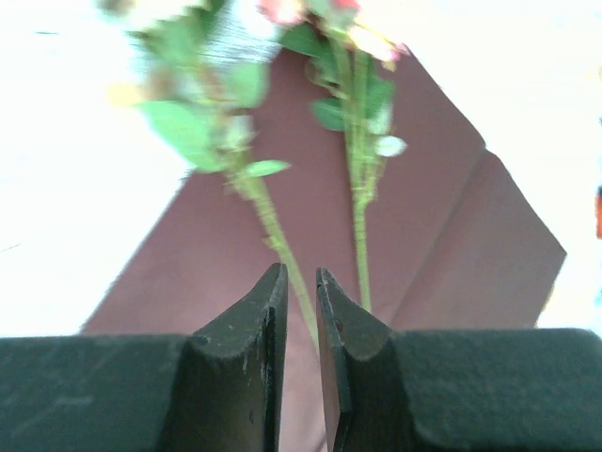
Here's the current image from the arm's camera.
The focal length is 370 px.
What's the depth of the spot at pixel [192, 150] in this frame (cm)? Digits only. 26.0
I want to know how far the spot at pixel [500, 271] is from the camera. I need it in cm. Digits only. 48.3
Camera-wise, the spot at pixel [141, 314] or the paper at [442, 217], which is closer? spot at pixel [141, 314]
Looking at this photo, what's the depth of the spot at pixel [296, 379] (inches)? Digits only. 14.1
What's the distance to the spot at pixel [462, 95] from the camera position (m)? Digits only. 0.406
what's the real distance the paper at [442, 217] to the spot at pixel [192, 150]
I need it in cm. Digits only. 29.0
